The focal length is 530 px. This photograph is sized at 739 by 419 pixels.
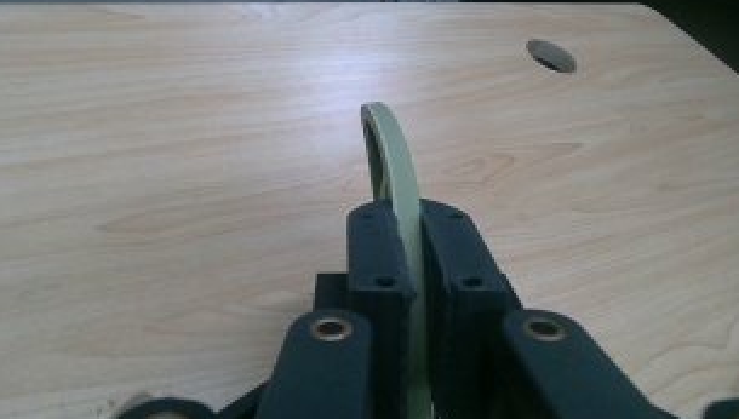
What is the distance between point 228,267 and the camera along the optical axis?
0.239 m

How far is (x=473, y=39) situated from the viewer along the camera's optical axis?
45.0 cm

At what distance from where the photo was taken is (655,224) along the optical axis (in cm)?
35.7

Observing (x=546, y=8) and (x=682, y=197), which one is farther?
(x=546, y=8)

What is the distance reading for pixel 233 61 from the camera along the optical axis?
0.337 meters

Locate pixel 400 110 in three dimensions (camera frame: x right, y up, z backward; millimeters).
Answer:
(21, 67, -356)

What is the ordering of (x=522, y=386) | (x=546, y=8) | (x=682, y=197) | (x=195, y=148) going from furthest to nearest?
1. (x=546, y=8)
2. (x=682, y=197)
3. (x=195, y=148)
4. (x=522, y=386)

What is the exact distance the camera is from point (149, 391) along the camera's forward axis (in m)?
0.195

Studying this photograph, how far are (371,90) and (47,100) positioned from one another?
195 millimetres

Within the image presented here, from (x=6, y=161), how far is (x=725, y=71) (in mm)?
650

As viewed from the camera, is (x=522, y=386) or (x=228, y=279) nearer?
(x=522, y=386)

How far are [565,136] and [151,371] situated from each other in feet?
1.061

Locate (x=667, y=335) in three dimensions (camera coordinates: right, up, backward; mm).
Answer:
(164, -69, -294)

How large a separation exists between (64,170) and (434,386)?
0.753ft

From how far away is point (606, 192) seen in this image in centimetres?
36.4

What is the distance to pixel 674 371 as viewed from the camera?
0.278 m

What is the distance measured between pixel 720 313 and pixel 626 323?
75mm

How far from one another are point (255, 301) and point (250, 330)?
0.015 m

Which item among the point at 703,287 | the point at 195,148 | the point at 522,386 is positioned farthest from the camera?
the point at 703,287

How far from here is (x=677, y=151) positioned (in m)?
0.429

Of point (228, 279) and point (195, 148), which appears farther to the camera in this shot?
point (195, 148)

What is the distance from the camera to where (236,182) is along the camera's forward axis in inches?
10.73

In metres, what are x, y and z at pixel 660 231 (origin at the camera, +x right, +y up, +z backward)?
(0.192, -0.014, -0.354)
